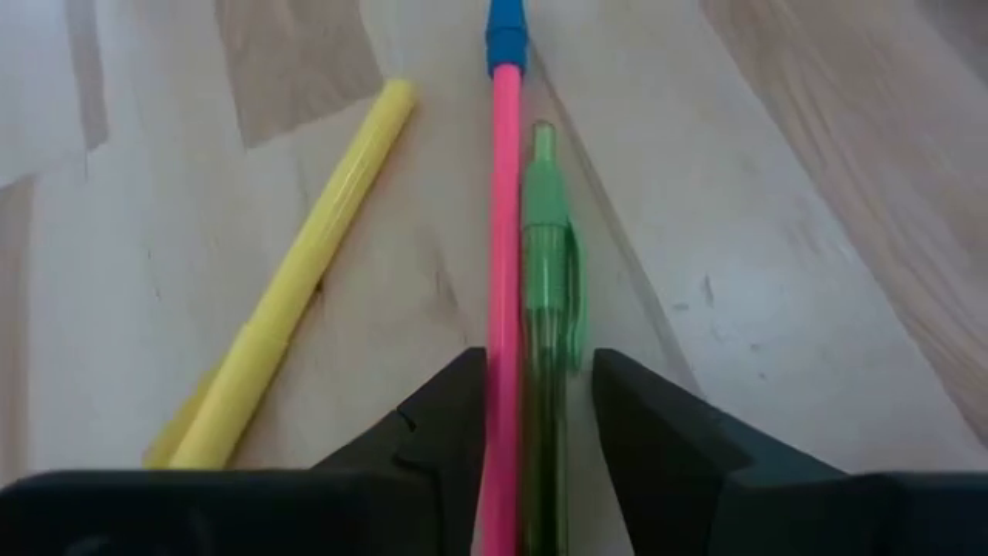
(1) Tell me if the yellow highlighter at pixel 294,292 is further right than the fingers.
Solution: No
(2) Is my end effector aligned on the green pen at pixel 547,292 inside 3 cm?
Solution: Yes
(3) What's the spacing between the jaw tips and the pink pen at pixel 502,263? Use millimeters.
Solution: 25 mm
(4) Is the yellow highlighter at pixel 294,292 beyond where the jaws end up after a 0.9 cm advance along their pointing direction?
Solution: Yes
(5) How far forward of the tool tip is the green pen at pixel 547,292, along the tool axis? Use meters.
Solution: 0.008 m
